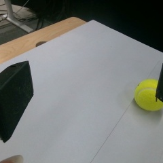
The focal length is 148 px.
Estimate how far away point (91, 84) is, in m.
0.355
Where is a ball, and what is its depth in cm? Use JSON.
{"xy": [148, 95], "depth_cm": 28.6}
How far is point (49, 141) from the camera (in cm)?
24.9
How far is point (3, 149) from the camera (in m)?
0.230
